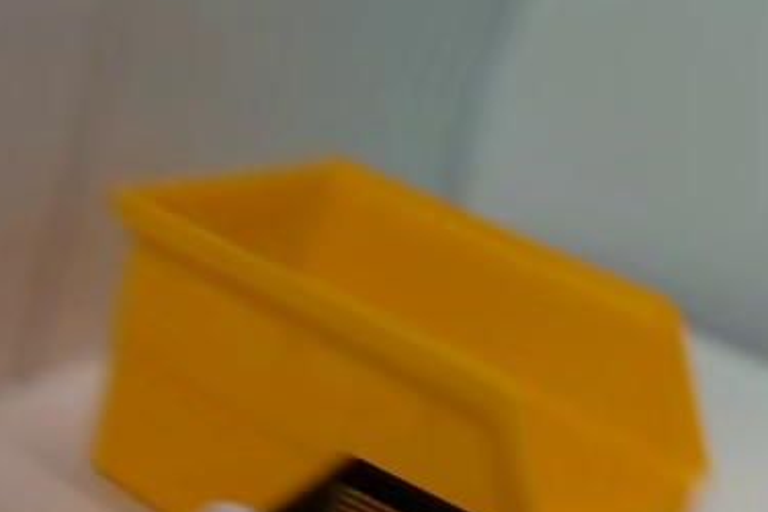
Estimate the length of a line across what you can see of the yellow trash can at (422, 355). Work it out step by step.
Real size ≈ 23.1 cm
Edge pixels: (118, 328), (689, 380)
Apparent size = √((689 - 118)² + (380 - 328)²) = 573 px
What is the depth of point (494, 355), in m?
0.556
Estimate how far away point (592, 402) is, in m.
0.533
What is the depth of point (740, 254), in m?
0.886
